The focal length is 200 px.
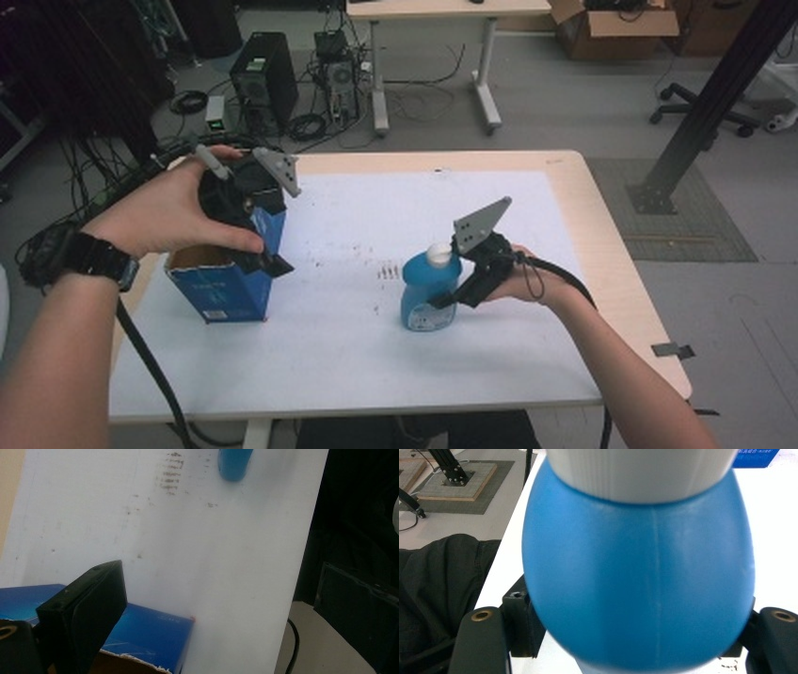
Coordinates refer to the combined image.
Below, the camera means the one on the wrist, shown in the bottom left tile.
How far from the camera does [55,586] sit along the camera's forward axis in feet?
1.079

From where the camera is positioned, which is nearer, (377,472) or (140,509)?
(140,509)

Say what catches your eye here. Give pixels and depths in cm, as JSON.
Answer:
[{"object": "box", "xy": [151, 634], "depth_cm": 23.8}, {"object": "bottle", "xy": [233, 463], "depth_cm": 27.2}]

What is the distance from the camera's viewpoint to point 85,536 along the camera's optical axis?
13.65 inches

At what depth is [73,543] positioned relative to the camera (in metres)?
0.348

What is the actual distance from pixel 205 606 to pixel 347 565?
0.948ft

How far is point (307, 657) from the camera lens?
95.8cm

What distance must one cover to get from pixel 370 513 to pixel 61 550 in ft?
1.922

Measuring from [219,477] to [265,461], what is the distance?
78mm

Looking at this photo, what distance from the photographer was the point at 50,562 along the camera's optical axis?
35.1 cm

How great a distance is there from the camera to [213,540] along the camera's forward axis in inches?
13.02

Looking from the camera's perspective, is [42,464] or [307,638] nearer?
[42,464]

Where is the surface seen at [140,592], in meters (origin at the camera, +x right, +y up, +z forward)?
(-0.098, -0.052, 0.338)

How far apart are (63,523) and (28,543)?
7.3 cm

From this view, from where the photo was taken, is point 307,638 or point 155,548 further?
point 307,638

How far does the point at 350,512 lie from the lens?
42.8 centimetres

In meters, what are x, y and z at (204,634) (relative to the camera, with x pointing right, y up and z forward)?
(0.008, -0.119, 0.329)

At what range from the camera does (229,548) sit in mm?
328
